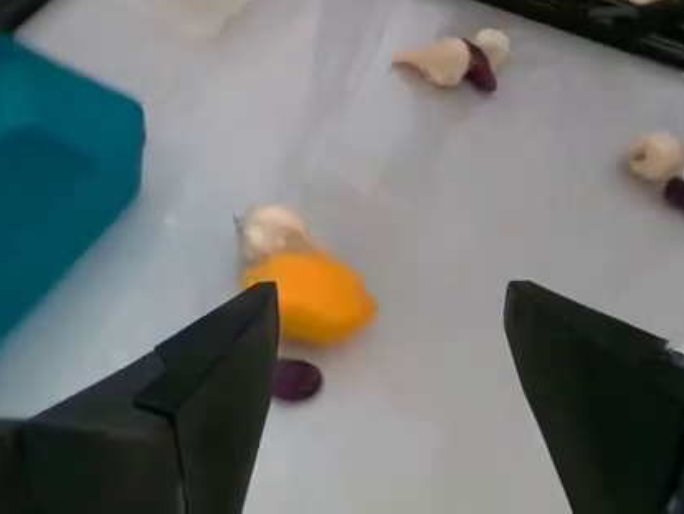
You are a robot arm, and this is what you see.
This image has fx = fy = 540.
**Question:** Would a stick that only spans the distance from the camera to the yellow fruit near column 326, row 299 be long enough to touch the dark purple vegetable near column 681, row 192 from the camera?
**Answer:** no

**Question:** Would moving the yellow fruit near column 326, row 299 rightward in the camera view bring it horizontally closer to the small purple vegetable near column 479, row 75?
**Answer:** yes

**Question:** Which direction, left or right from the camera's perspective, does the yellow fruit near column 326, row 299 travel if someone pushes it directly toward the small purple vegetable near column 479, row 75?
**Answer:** right

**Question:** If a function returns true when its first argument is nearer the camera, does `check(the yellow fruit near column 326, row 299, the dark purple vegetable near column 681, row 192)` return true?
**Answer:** yes

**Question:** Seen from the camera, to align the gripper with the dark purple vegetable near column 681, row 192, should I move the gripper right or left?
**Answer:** right

